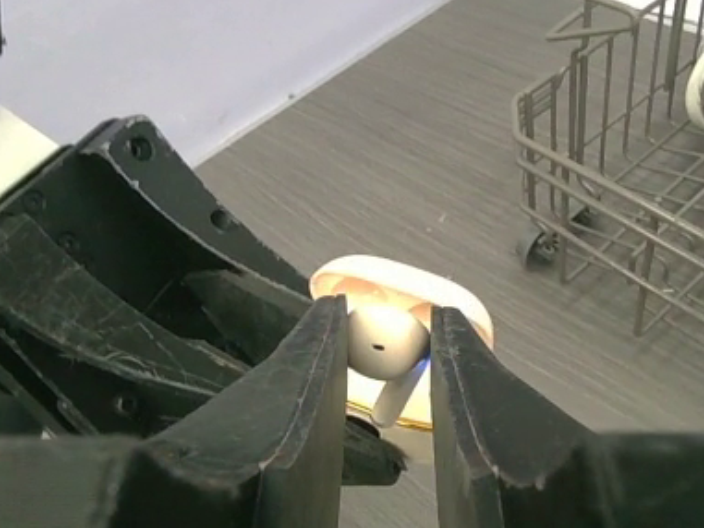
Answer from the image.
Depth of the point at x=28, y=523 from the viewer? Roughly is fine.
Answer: 3 cm
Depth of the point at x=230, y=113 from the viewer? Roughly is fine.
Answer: 81 cm
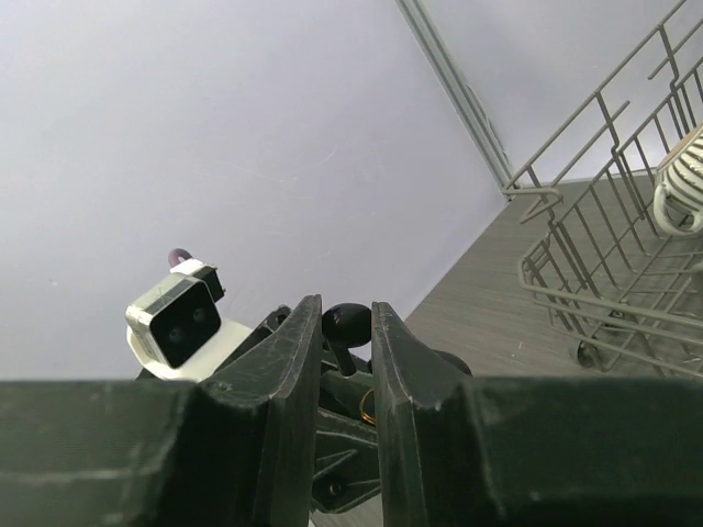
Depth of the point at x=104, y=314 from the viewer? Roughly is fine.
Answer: 61 cm
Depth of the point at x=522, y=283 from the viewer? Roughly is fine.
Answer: 41 cm
